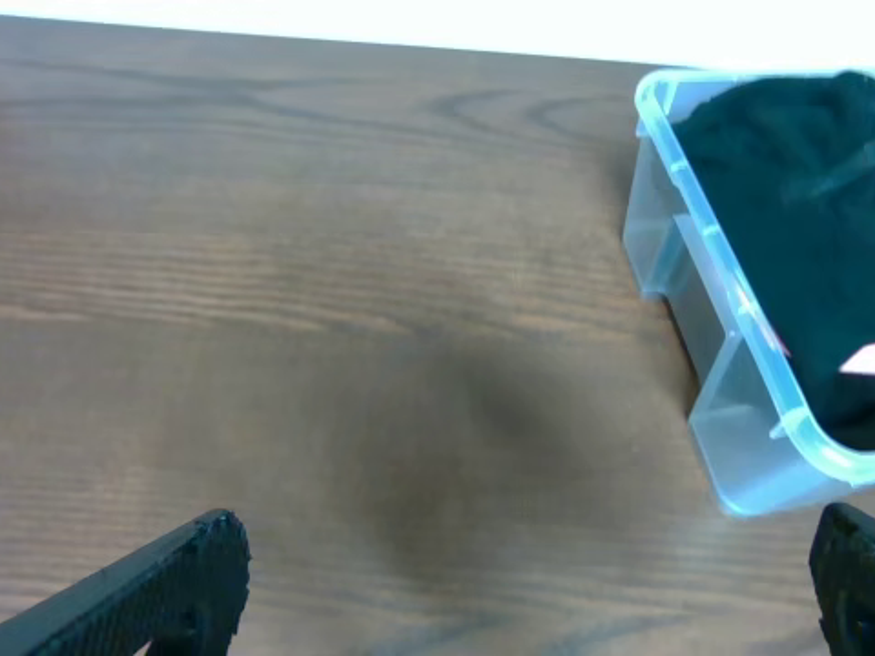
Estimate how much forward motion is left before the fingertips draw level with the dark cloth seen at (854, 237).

22.7 centimeters

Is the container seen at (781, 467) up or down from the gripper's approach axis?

Down

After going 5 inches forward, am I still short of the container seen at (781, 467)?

Yes

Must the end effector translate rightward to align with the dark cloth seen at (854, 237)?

Yes

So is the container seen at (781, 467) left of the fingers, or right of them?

Right

